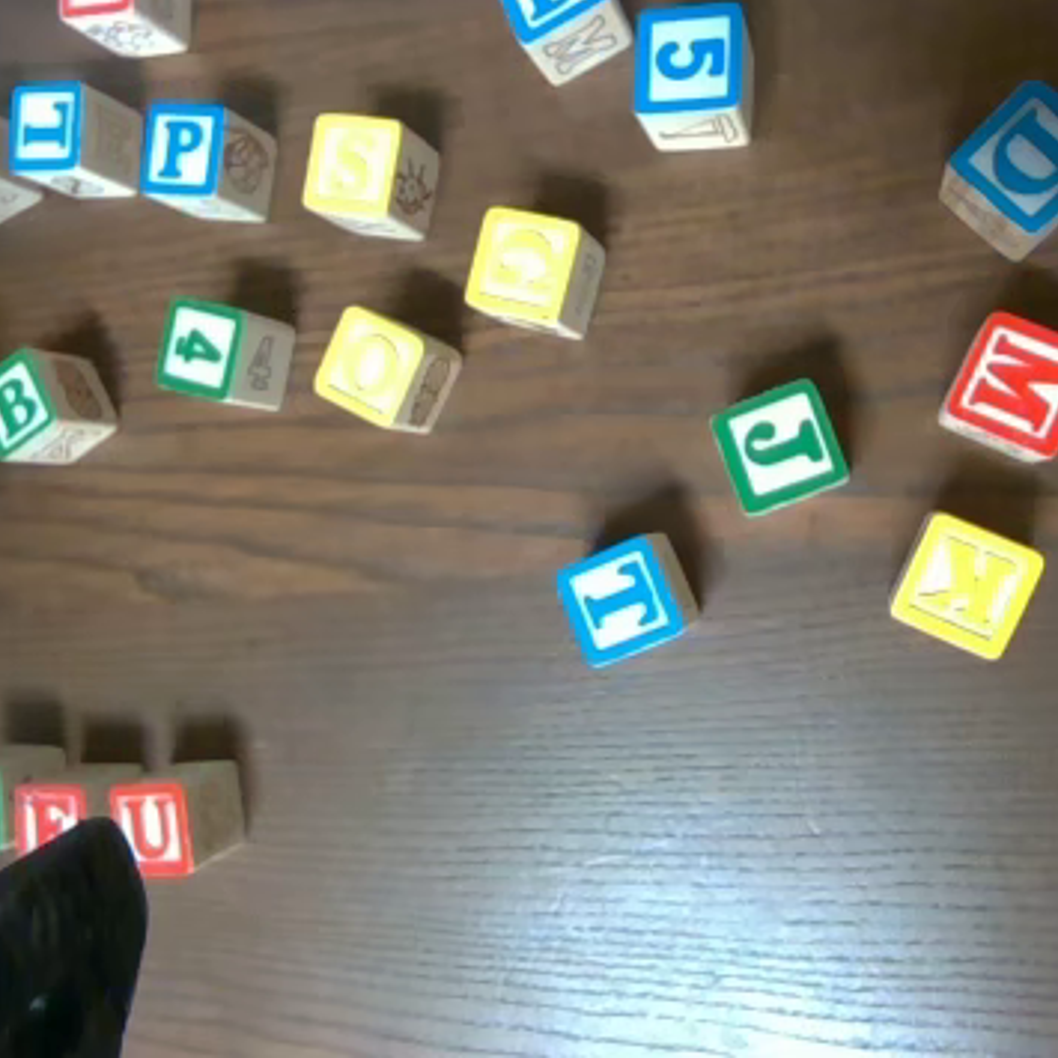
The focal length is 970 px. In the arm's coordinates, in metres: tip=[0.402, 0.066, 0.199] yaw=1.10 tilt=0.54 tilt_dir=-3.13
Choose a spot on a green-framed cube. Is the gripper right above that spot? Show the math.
Green-framed cube: at (788, 463)
Spot straight below the gripper: (778, 662)
Gap right in the picture ≈ 0.006 m
Gap up in the picture ≈ 0.057 m
Picture right, in the arm's axes = (cos(yaw), sin(yaw)) = (cos(1.10), sin(1.10)) = (0.454, 0.891)
Picture up, in the arm's axes = (-sin(yaw), cos(yaw)) = (-0.891, 0.454)
Move = gap right × picture right + gap up × picture up = 0.006 × (0.454, 0.891) + 0.057 × (-0.891, 0.454) = (-0.048, 0.031) m
Target = tip + move = (0.402, 0.066) + (-0.048, 0.031) = (0.354, 0.097) m
Length of the move = √((-0.048)² + 0.031²) = 0.057 m
Lined up (within 0.02 m)? 0.057 ≥ 0.02, so no
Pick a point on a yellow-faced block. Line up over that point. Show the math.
Yellow-faced block: at (973, 570)
Spot straight below the gripper: (778, 662)
Gap right in the picture ≈ 0.053 m
Gap up in the picture ≈ 0.029 m
Picture right, in the arm's axes = (cos(yaw), sin(yaw)) = (cos(1.10), sin(1.10)) = (0.454, 0.891)
Picture up, in the arm's axes = (-sin(yaw), cos(yaw)) = (-0.891, 0.454)
Move = gap right × picture right + gap up × picture up = 0.053 × (0.454, 0.891) + 0.029 × (-0.891, 0.454) = (-0.002, 0.060) m
Target = tip + move = (0.402, 0.066) + (-0.002, 0.060) = (0.400, 0.126) m
Length of the move = √((-0.002)² + 0.060²) = 0.060 m
Lined up before moving (within 0.02 m)? 0.060 ≥ 0.02, so no
